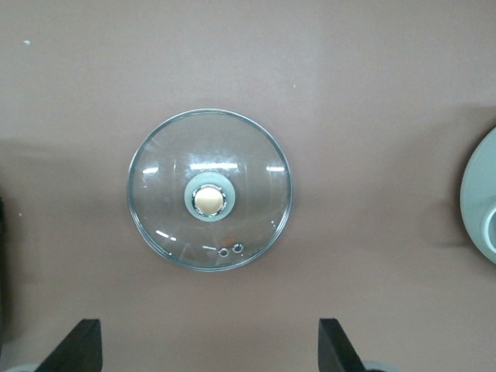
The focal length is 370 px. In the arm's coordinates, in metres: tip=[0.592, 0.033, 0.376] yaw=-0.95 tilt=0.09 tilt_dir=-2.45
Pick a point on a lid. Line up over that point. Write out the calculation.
Lid: pixel (210, 187)
Going straight down, the gripper lands at: (225, 189)
Gap right in the picture ~ -0.018 m
Gap up in the picture ~ 0.004 m
Picture right, in the arm's axes = (cos(yaw), sin(yaw)) = (cos(-0.95), sin(-0.95)) = (0.582, -0.813)
Picture up, in the arm's axes = (-sin(yaw), cos(yaw)) = (0.813, 0.582)
Move = gap right * picture right + gap up * picture up = -0.018 * (0.582, -0.813) + 0.004 * (0.813, 0.582) = (-0.007, 0.017) m
New position = tip + move = (0.592, 0.033) + (-0.007, 0.017) = (0.585, 0.050) m
Distance to move = sqrt((-0.007)**2 + 0.017**2) = 0.018 m
Lined up before the move (within 0.02 m)? 0.018 < 0.02, so yes
